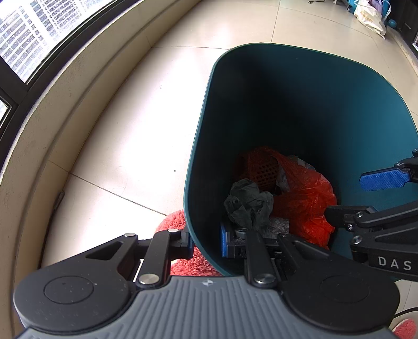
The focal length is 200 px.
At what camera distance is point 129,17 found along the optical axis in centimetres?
52.8

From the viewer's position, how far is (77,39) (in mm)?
410

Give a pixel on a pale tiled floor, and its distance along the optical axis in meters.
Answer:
(124,125), 0.538 meters

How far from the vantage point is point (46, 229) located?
42.6cm

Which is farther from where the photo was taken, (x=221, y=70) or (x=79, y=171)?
(x=79, y=171)

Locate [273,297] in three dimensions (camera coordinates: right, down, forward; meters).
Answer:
(0.021, 0.041, 0.052)

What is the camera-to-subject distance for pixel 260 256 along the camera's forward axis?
0.078 meters

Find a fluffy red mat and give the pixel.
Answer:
(187,261)

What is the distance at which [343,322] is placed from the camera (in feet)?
0.109

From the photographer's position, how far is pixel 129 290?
0.054 meters

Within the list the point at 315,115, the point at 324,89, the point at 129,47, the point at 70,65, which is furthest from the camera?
the point at 129,47

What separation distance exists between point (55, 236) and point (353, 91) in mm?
746

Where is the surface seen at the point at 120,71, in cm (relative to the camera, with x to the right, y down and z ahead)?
(-31.6, -35.4, 60.0)

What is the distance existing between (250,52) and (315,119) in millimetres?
157

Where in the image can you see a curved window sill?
(64, 85)

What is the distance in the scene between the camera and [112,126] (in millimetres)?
545

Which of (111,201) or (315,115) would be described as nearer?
(315,115)

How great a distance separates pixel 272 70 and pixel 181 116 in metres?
0.338

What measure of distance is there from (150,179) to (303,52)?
1.325ft

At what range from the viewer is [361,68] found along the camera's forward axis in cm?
16.3
